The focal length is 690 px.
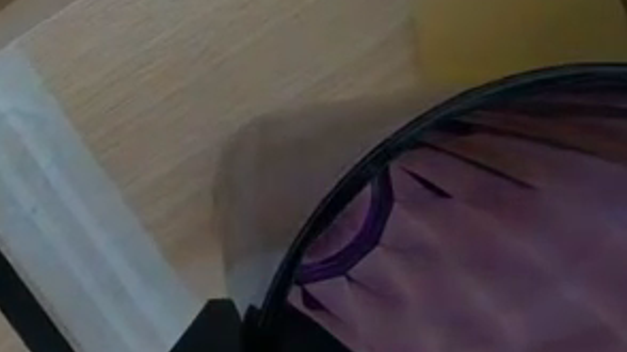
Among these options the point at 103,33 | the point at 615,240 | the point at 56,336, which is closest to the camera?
the point at 615,240

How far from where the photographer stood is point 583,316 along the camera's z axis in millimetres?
136

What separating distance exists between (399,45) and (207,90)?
3.05 inches

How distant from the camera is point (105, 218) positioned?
0.797 feet

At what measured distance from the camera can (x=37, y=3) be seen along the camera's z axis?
1.241 feet

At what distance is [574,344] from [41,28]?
0.197 meters

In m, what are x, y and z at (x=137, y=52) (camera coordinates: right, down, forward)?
(-0.065, -0.045, 0.249)

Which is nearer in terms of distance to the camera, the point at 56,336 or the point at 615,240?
the point at 615,240

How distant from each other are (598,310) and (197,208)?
0.498 feet

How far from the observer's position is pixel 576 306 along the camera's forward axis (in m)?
0.136

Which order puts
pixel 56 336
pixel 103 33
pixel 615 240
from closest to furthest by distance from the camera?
pixel 615 240 → pixel 56 336 → pixel 103 33

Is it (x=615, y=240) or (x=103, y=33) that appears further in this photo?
(x=103, y=33)

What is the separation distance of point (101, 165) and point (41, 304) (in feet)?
0.186

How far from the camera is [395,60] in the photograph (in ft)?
0.917

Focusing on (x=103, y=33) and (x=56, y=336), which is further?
(x=103, y=33)

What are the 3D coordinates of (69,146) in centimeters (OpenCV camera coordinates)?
(-8.8, -1.1, 24.0)

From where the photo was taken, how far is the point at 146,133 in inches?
9.79

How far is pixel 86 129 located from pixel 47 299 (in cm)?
6.4

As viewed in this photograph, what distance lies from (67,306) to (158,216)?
47mm

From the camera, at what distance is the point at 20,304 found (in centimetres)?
20.5

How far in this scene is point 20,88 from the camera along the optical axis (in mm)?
235

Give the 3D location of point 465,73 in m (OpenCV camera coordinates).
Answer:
(0.054, -0.037, 0.271)

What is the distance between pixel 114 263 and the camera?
0.244 meters
